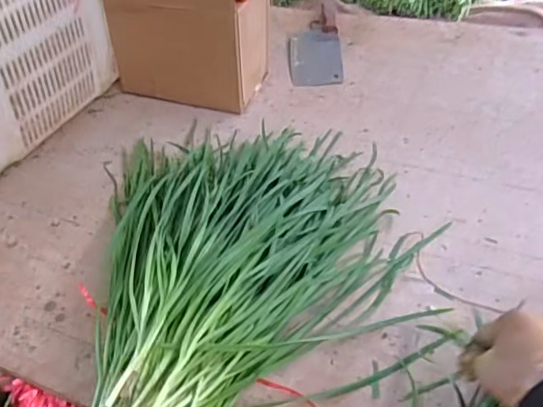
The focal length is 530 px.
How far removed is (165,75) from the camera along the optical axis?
0.845 meters

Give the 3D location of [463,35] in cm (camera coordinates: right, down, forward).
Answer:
(33.3, -29.2, 99.3)

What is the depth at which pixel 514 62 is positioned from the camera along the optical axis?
0.911 meters

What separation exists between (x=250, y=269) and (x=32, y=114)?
0.438 meters

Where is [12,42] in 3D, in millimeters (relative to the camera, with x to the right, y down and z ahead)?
(-337, -209, 684)

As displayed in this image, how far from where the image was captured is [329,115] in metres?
0.827

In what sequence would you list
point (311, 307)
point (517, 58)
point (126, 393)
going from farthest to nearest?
point (517, 58) > point (311, 307) > point (126, 393)

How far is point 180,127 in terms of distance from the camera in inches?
32.27

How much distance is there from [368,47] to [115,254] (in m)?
0.619

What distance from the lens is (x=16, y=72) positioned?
70.3cm

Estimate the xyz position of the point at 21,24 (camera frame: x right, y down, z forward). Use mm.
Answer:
(-327, -233, 691)

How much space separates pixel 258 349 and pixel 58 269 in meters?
0.274

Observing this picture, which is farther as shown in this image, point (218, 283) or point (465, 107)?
point (465, 107)

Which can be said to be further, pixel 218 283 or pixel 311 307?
pixel 311 307

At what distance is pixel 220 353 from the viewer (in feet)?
1.528

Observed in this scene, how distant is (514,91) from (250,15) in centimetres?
41.2

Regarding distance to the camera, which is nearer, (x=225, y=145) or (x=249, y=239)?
(x=249, y=239)

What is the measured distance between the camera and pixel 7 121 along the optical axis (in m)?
0.712

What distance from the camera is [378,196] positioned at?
2.253ft

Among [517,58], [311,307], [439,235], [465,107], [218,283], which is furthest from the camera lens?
[517,58]

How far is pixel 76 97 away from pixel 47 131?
73 mm

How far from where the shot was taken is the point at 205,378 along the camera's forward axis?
1.479ft

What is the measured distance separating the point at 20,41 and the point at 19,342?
0.402 metres
